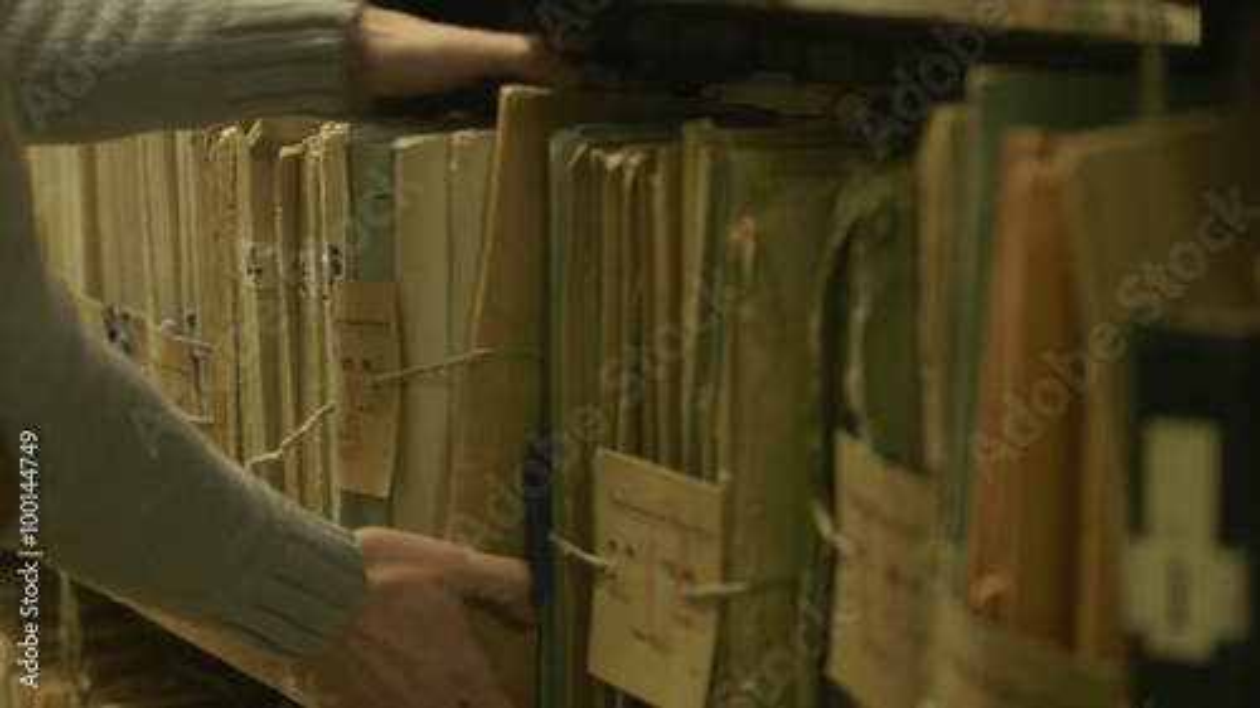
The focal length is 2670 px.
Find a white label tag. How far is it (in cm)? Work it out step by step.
Location: (653, 580)
Opposite edges: (646, 462), (661, 706)
Size in pixels = sqrt((661 - 646)^2 + (706 - 462)^2) = 244 px
Real size ≈ 12.5 cm
Depth = focal length * real size / size in pixels = 2670 * 12.5 / 244 = 136.8 cm
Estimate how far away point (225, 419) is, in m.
1.741
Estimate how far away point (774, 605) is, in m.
1.318
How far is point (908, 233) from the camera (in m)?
1.198
